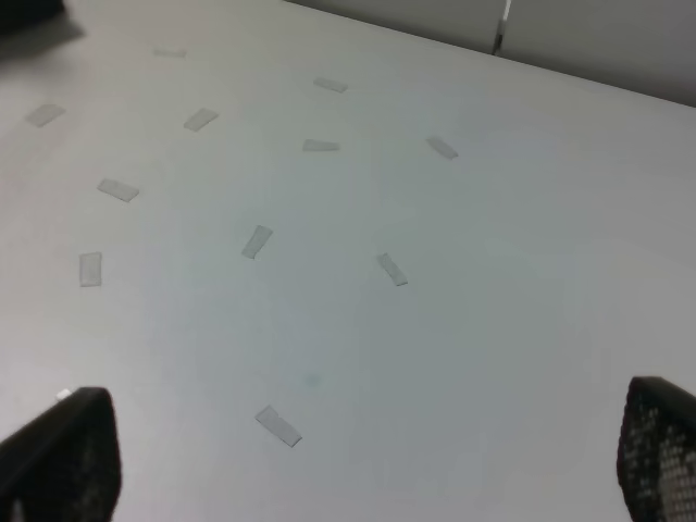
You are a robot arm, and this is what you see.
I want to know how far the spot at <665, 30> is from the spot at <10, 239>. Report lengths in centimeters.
Measured in 3D, the distance from the spot at <665, 30> to the spot at <10, 239> is 56.9 centimetres.
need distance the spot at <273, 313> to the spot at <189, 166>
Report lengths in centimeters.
From the spot at <273, 313> to the spot at <189, 166> it is 16.3 centimetres.
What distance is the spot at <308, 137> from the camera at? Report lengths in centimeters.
The picture puts the spot at <308, 137> at a depth of 57.0 centimetres.
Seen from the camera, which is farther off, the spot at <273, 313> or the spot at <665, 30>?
Of the spot at <273, 313> and the spot at <665, 30>, the one with the larger depth is the spot at <665, 30>.
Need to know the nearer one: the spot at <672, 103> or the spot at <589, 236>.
Comparing the spot at <672, 103> with the spot at <589, 236>, the nearer to the camera is the spot at <589, 236>.
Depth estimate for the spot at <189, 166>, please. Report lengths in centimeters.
In camera coordinates, the spot at <189, 166> has a depth of 53.7 centimetres.
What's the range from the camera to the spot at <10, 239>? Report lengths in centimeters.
From the lens, the spot at <10, 239> is about 47.7 centimetres away.
